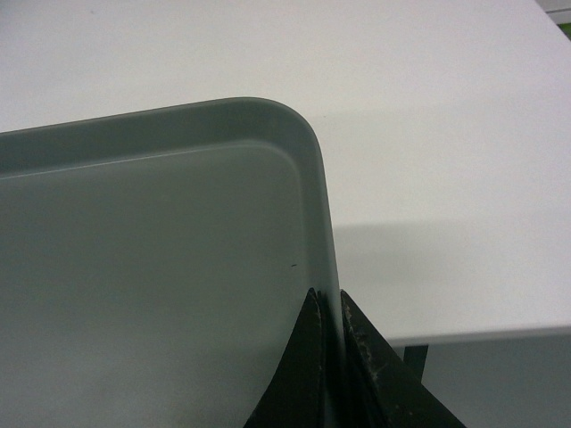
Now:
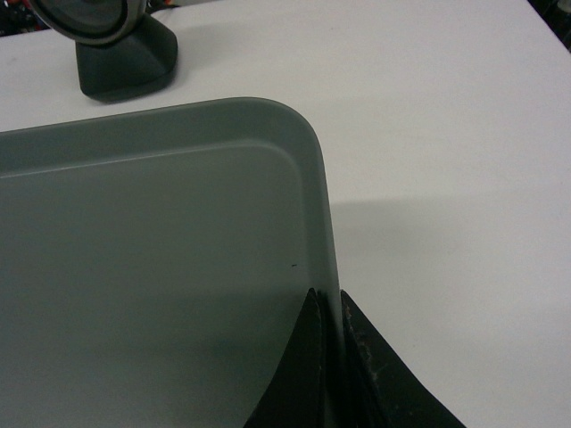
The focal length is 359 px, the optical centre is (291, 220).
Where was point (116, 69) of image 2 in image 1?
out of view
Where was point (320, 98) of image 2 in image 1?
out of view
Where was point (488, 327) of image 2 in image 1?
[407, 42]
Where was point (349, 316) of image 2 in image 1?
on the gripper
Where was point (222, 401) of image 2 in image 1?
moved
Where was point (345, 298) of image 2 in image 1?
on the gripper
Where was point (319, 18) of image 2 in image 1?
out of view
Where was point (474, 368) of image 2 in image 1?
[397, 54]
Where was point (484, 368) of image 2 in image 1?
[402, 54]
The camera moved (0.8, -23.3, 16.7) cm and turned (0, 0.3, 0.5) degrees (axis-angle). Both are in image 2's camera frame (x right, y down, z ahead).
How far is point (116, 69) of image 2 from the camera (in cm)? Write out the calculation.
In image 1: out of view, so can't triangulate
Estimated depth ≈ 32.9 cm
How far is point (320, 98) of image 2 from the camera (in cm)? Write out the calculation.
In image 1: out of view, so can't triangulate
Estimated depth ≈ 31.2 cm
